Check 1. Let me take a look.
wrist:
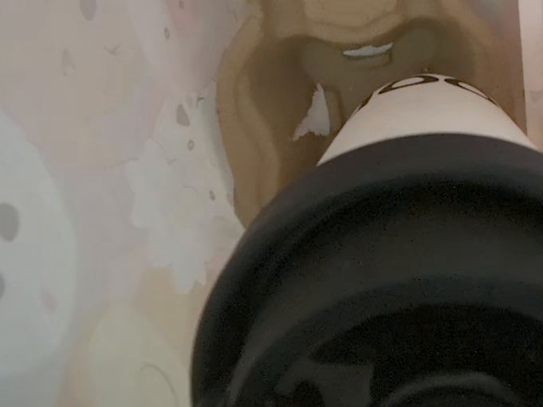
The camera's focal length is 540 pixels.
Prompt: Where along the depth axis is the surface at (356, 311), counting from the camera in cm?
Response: Its depth is about 7.4 cm.

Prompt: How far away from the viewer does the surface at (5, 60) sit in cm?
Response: Its depth is about 12.4 cm.

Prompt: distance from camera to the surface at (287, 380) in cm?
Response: Roughly 8.1 cm from the viewpoint.

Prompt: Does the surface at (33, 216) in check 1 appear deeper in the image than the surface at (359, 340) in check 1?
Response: Yes.

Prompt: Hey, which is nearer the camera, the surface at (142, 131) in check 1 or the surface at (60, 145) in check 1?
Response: It's the surface at (60, 145) in check 1.

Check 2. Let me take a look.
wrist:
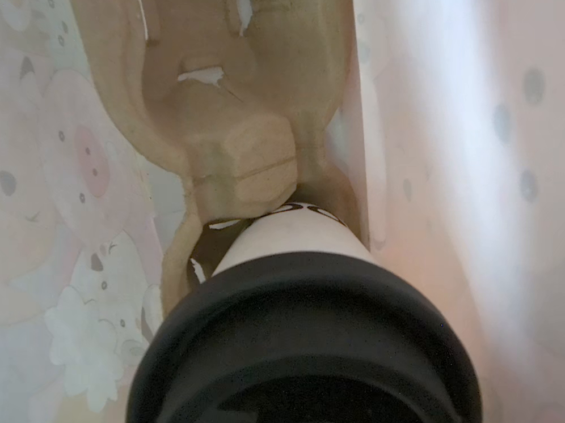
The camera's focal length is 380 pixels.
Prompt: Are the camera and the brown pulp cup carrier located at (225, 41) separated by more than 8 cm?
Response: Yes.

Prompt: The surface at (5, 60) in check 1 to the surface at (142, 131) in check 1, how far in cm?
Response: approx 4.7 cm

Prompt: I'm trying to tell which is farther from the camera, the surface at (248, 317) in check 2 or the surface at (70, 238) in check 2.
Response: Farther: the surface at (70, 238) in check 2

